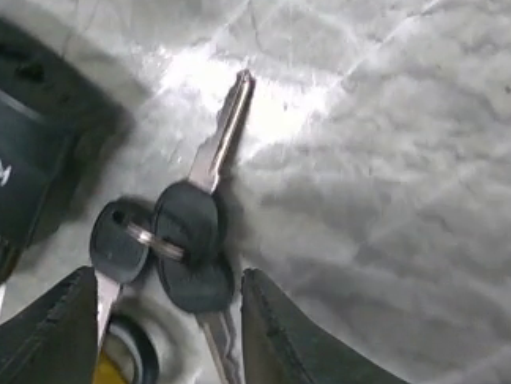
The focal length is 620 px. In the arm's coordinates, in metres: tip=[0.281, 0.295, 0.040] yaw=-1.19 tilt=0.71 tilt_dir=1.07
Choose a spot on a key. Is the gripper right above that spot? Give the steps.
Key: pixel (202, 293)
Where the gripper would land: (205, 252)
Offset right in the picture ≈ -0.002 m
Offset up in the picture ≈ -0.014 m
Picture right, in the arm's axes = (cos(yaw), sin(yaw)) = (cos(-1.19), sin(-1.19)) = (0.372, -0.928)
Picture up, in the arm's axes = (-sin(yaw), cos(yaw)) = (0.928, 0.372)
Move = offset right × picture right + offset up × picture up = -0.002 × (0.372, -0.928) + (-0.014) × (0.928, 0.372) = (-0.014, -0.003) m
Goal = tip + move = (0.281, 0.295) + (-0.014, -0.003) = (0.267, 0.292) m
Distance to move = √((-0.014)² + (-0.003)²) = 0.014 m
Lined up (within 0.02 m)? 0.014 < 0.02, so yes
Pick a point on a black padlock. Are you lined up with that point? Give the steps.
Black padlock: pixel (10, 124)
Where the gripper would land: (205, 252)
Offset right in the picture ≈ -0.047 m
Offset up in the picture ≈ 0.033 m
Picture right, in the arm's axes = (cos(yaw), sin(yaw)) = (cos(-1.19), sin(-1.19)) = (0.372, -0.928)
Picture up, in the arm's axes = (-sin(yaw), cos(yaw)) = (0.928, 0.372)
Move = offset right × picture right + offset up × picture up = -0.047 × (0.372, -0.928) + 0.033 × (0.928, 0.372) = (0.013, 0.056) m
Goal = tip + move = (0.281, 0.295) + (0.013, 0.056) = (0.294, 0.351) m
Distance to move = √(0.013² + 0.056²) = 0.057 m
Lined up (within 0.02 m)? 0.057 ≥ 0.02, so no
